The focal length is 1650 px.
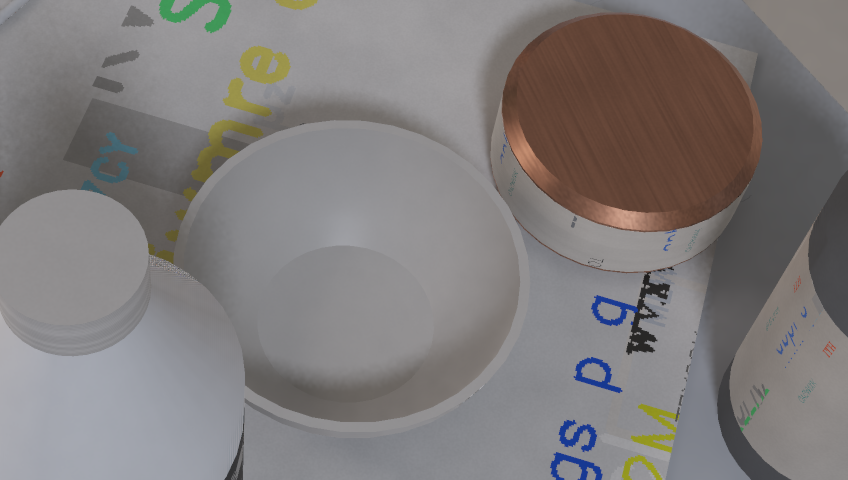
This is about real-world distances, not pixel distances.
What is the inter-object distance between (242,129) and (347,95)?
3.8cm

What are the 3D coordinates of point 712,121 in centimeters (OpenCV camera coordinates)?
(9.2, -3.8, 52.8)

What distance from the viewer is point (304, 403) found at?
49.3 cm

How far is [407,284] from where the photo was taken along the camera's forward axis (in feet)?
1.711

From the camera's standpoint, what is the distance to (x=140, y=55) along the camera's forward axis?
1.839 feet

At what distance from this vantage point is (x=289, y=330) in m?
0.509

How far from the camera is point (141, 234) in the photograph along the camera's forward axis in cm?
32.0

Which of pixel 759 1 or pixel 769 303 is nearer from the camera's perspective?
pixel 769 303

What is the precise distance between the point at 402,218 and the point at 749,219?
120mm

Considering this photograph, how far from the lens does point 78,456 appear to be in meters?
0.337

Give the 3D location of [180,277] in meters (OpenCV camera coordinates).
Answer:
(-0.054, 0.008, 0.366)

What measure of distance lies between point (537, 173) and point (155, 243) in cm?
12.3

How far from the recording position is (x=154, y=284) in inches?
13.52

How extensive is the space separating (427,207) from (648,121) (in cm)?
7.6

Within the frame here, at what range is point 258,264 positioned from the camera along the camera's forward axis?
1.689 ft

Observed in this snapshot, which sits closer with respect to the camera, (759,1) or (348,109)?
(348,109)

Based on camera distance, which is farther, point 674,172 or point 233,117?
point 233,117
